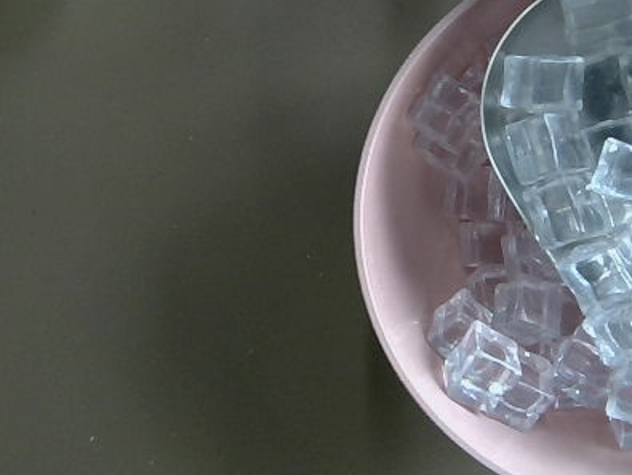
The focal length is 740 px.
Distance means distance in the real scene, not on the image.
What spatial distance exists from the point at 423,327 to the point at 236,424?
11.4 cm

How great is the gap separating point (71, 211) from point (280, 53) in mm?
132

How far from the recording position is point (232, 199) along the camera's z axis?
0.370 metres

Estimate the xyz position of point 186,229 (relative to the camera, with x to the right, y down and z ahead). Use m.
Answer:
(-0.064, -0.004, 0.373)

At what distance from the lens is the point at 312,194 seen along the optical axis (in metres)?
0.364

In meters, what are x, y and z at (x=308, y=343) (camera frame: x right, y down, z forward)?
(-0.004, 0.051, 0.363)

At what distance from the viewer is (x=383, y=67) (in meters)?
0.361

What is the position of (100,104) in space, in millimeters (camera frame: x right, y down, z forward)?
(-109, -68, 381)

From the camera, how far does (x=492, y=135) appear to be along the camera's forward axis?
26.5cm

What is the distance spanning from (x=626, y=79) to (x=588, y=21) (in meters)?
0.027

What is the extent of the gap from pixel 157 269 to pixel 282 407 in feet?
0.298

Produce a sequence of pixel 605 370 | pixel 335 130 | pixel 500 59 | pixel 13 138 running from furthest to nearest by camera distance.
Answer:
1. pixel 13 138
2. pixel 335 130
3. pixel 605 370
4. pixel 500 59

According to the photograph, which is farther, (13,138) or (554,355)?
(13,138)

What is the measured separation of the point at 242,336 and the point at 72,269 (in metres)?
0.092

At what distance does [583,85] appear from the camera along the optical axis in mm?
260

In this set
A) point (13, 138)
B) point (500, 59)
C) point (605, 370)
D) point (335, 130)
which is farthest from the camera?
point (13, 138)

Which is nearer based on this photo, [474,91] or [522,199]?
[522,199]

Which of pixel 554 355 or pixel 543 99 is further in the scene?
pixel 554 355

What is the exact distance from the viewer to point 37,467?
0.380m

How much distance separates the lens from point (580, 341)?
0.286m

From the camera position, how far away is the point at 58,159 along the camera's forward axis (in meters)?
0.383

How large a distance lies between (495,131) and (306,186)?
122 mm

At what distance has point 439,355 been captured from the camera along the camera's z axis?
0.990ft
